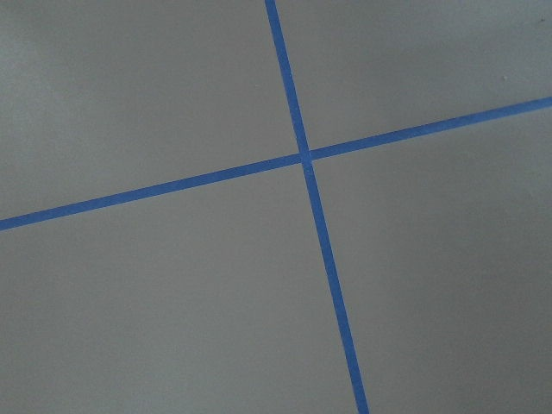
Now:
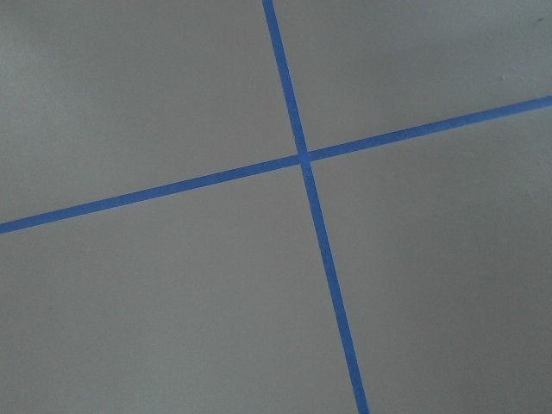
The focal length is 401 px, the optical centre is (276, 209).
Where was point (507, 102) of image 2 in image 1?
[509, 102]
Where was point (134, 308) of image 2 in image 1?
[134, 305]
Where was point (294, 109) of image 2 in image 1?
[296, 108]
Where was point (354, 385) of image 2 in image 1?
[353, 384]
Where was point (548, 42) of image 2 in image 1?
[550, 43]
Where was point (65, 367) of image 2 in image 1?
[65, 365]
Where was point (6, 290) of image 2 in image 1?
[6, 287]
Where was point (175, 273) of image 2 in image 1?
[176, 271]
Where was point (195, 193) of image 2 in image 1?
[196, 191]
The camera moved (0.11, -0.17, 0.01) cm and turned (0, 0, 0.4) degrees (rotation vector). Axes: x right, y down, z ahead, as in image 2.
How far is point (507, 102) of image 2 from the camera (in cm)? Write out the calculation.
Match in image 1: (509, 102)
Lens distortion: small
With the camera's turn undone = (509, 102) rotated by (0, 0, -0.4) degrees = (508, 100)
Disparity in y = 100 − 102 = -2 px, too small to triangulate
Depth by eye ≈ 38.8 cm
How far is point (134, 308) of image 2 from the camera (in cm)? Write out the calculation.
Match in image 1: (134, 305)
Lens distortion: small
With the camera's turn undone = (134, 305) rotated by (0, 0, -0.4) degrees = (135, 306)
Disparity in y = 306 − 308 = -2 px, too small to triangulate
Depth by eye ≈ 38.8 cm
